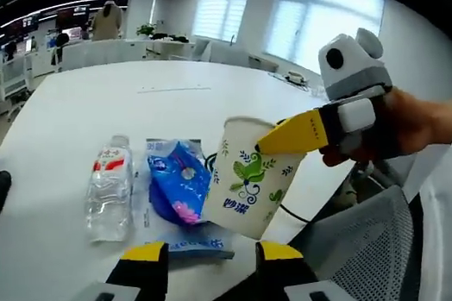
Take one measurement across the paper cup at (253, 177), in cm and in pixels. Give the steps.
True span: about 5.7 cm
Opposite edges: (215, 162), (285, 190)
Span in pixels = sqrt((285 - 215)^2 + (190 - 162)^2) = 75 px
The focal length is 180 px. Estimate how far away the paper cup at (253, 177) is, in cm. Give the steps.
Depth = focal length * true span / span in pixels = 180 * 5.7 / 75 = 13.7 cm
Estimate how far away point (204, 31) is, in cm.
335.6
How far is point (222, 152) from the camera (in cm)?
13.3
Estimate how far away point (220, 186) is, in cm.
13.5
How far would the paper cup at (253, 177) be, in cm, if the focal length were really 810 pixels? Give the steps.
Depth = focal length * true span / span in pixels = 810 * 5.7 / 75 = 61.6 cm
